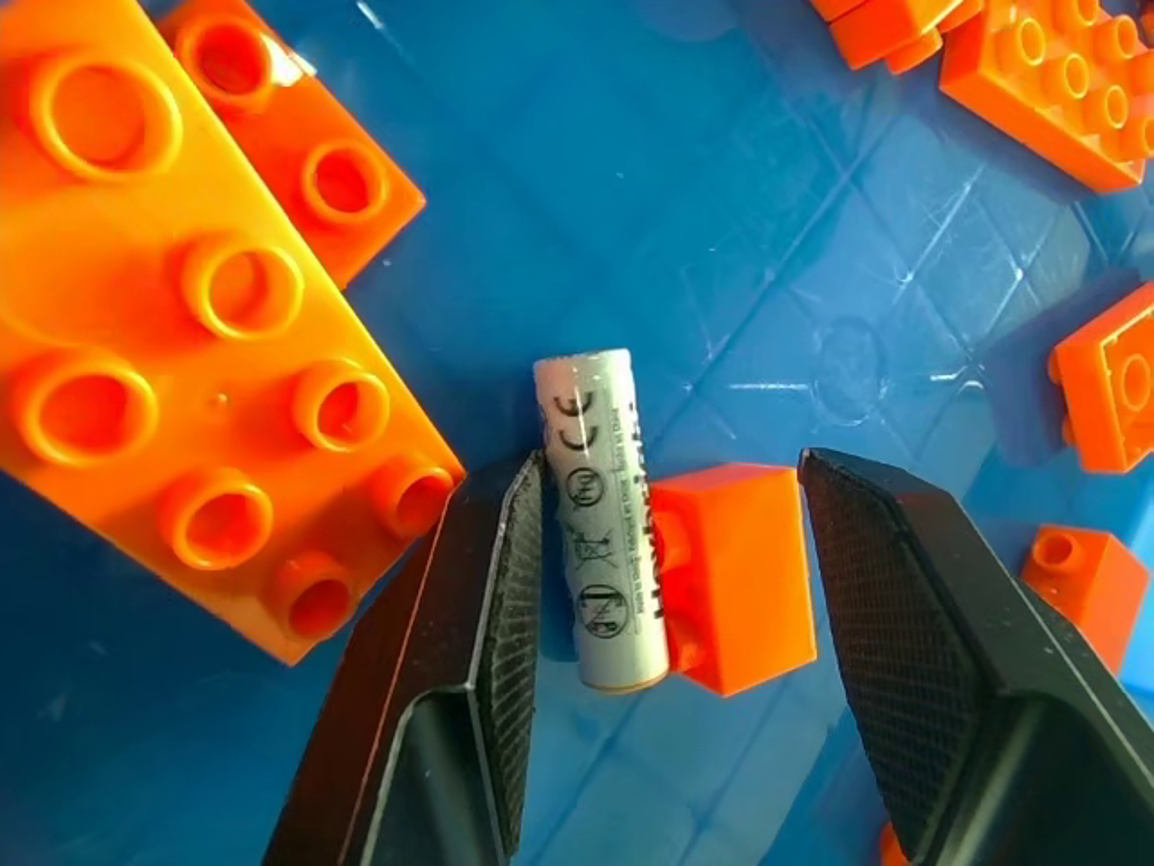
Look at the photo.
In screen terms, is the small orange brick at x=731, y=574 up or down from the large orange brick at x=199, y=363?
Answer:
down
Is the large orange brick at x=199, y=363 closer to the camera or farther from it than the small orange brick at x=731, y=574?
Answer:
closer
Given that the large orange brick at x=199, y=363 won't move, must the small orange brick at x=731, y=574 go left or right to reach it?
Answer:
left
On the screen, to get to the large orange brick at x=199, y=363, which vertical direction does the battery need to take?
Answer:
up
Given that the large orange brick at x=199, y=363 won't move, must the battery go left or right to reach it?
Answer:
left
Is the battery narrow enough to fit in the gripper, which opens to 2.8 cm? Write 1 for yes and 0 for no.
Answer:
1
